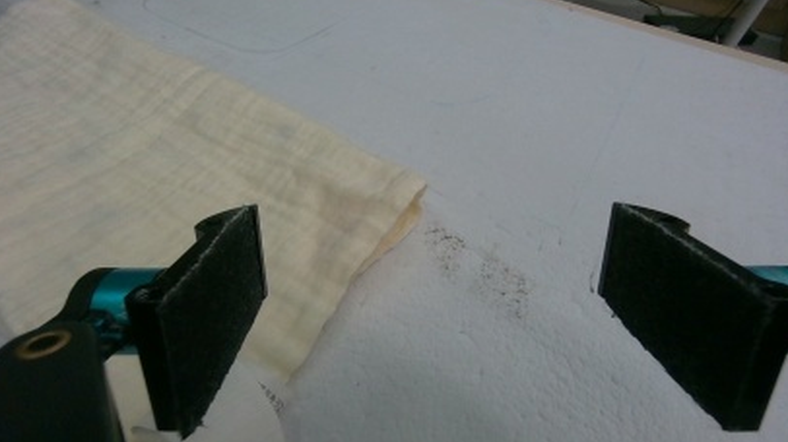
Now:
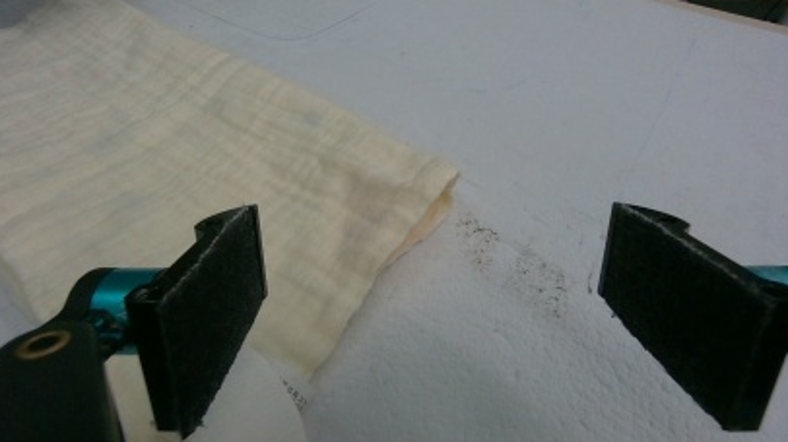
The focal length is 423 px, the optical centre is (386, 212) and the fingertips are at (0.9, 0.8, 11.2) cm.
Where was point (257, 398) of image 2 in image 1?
[235, 402]
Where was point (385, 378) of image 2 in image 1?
[358, 380]
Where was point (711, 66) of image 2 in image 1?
[659, 83]
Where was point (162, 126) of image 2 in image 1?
[135, 139]
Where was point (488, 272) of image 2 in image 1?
[454, 277]
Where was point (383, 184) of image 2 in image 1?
[355, 196]
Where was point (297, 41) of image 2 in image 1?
[271, 55]
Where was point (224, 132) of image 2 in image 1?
[198, 145]
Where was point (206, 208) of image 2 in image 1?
[182, 220]
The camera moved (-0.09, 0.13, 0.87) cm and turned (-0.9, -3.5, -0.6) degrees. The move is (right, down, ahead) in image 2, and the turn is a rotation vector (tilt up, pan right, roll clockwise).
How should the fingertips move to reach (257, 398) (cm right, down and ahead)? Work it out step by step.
Same point in image 1: (235, 402)
Lens distortion: small
Corrected for the turn = (235, 402) rotated by (0.9, 3.5, 0.6) degrees = (263, 389)
Shift in y = 389 - 398 = -9 px, too small to triangulate
Depth by eye ≈ 12.6 cm
Right of the camera = (x - centre x) · depth / focal length = (257 - 386) · 12.6 / 423 = -3.8 cm
Down from the camera = (y - centre y) · depth / focal length = (398 - 212) · 12.6 / 423 = 5.5 cm
Offset = (right, down, depth) - fingertips = (-3.8, 5.5, 12.6) - (0.9, 0.8, 11.2) = (-4.7, 4.7, 1.4) cm
If I closed now, would that point be between the fingertips? no
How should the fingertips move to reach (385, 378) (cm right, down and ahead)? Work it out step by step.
Same point in image 1: (358, 380)
Lens distortion: small
Corrected for the turn = (358, 380) rotated by (0.9, 3.5, 0.6) degrees = (382, 372)
Shift in y = 372 - 378 = -6 px, too small to triangulate
Depth by eye ≈ 13.1 cm
Right of the camera = (x - centre x) · depth / focal length = (385 - 386) · 13.1 / 423 = 0.0 cm
Down from the camera = (y - centre y) · depth / focal length = (378 - 212) · 13.1 / 423 = 5.1 cm
Offset = (right, down, depth) - fingertips = (0.0, 5.1, 13.1) - (0.9, 0.8, 11.2) = (-0.9, 4.3, 1.9) cm
If I closed now, would that point be between the fingertips? no
